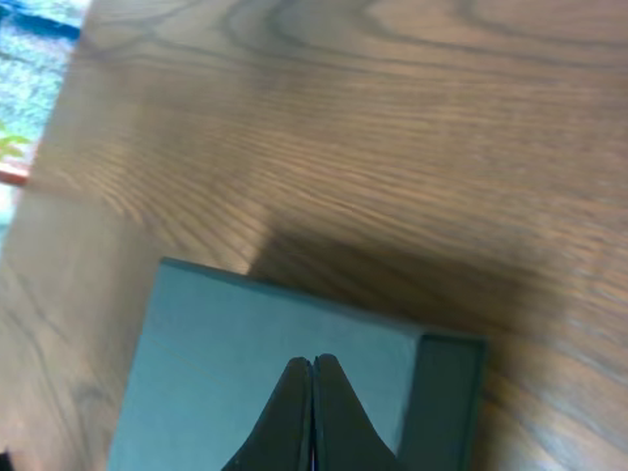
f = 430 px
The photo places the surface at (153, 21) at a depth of 60.0 centimeters.
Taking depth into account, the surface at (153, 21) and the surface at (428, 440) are 64.0 centimeters apart.
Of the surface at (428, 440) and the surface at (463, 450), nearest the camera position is the surface at (428, 440).
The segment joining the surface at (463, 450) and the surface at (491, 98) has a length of 19.6 centimeters.
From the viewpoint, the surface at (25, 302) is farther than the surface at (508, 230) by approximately 44.8 centimeters.
